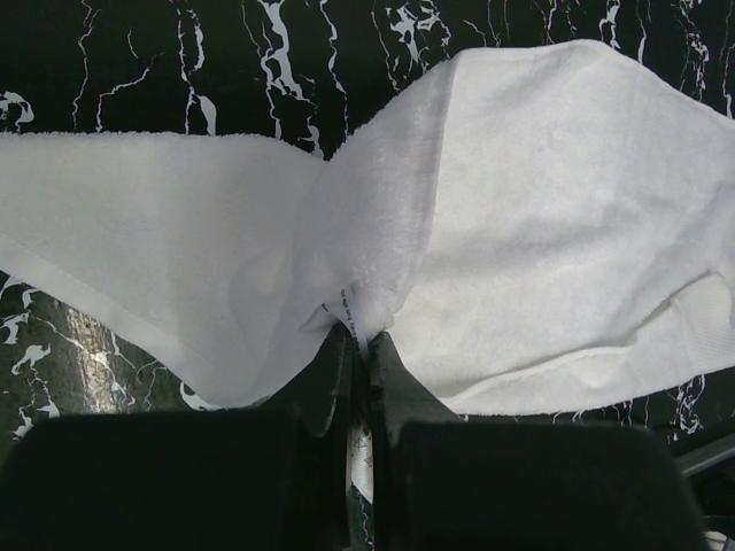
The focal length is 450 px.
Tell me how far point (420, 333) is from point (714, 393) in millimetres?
430

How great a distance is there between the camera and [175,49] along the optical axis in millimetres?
272

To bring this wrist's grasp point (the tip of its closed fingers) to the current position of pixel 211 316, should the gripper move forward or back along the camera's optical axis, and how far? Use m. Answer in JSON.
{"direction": "forward", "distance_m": 0.135}

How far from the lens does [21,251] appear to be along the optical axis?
0.245 metres

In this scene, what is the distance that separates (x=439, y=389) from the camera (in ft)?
1.175

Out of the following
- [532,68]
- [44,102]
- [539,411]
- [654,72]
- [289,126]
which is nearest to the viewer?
[44,102]

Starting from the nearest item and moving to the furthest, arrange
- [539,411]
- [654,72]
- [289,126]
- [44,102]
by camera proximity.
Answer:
[44,102] → [289,126] → [539,411] → [654,72]

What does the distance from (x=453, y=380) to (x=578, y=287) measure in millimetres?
147

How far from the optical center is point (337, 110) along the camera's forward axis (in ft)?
1.036

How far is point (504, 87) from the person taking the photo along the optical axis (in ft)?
1.114

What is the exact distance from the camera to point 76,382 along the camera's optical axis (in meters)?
0.269

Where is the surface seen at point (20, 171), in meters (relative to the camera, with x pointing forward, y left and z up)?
(0.242, 0.191, 0.059)

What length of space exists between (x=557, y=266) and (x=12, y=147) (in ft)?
1.280

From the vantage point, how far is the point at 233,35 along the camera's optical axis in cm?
28.5

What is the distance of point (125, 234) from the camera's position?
264mm

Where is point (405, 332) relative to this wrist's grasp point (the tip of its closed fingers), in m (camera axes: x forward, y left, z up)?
(0.191, -0.030, -0.021)

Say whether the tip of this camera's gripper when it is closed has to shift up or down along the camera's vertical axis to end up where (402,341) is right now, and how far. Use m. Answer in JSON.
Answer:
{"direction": "down", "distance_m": 0.027}

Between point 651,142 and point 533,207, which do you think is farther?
point 651,142

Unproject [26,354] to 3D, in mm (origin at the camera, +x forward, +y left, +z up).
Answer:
(257, 199, -43)

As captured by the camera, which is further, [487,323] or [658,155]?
[658,155]

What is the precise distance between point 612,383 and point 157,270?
41.6 centimetres

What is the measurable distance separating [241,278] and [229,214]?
0.136 ft

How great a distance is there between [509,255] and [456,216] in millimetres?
59

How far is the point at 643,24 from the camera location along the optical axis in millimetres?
426

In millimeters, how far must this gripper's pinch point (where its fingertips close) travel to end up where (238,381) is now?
167

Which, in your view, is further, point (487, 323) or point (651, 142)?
point (651, 142)

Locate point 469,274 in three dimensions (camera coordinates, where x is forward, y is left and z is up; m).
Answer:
(0.354, -0.079, 0.004)
